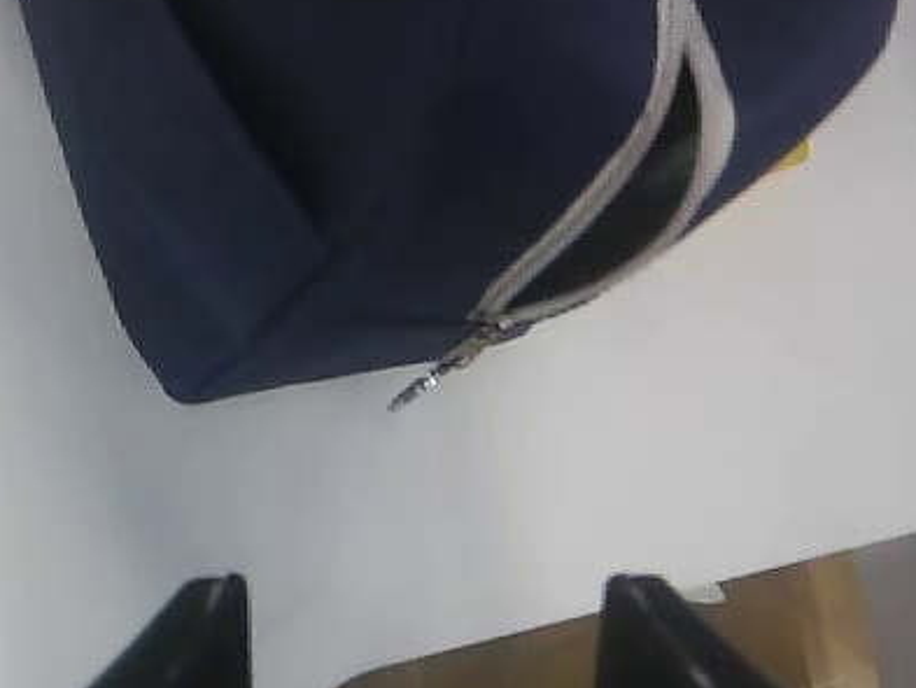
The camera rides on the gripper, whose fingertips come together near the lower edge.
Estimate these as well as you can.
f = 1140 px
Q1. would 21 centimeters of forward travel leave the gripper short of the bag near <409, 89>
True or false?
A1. False

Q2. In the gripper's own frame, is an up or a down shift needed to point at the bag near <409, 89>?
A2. Up

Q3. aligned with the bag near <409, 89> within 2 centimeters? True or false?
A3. False

